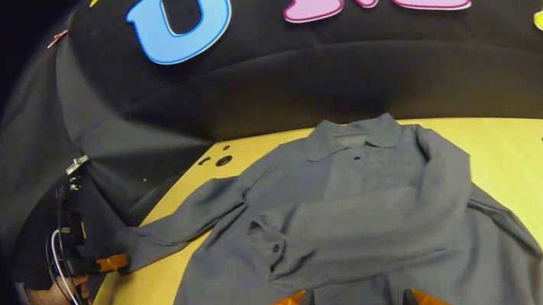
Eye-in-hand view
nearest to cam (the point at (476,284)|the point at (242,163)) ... The point at (476,284)
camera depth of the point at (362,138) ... 531 millimetres
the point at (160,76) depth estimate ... 650 millimetres
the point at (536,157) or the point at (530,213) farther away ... The point at (536,157)
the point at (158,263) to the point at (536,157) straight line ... 794 millimetres
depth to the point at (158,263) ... 411 millimetres
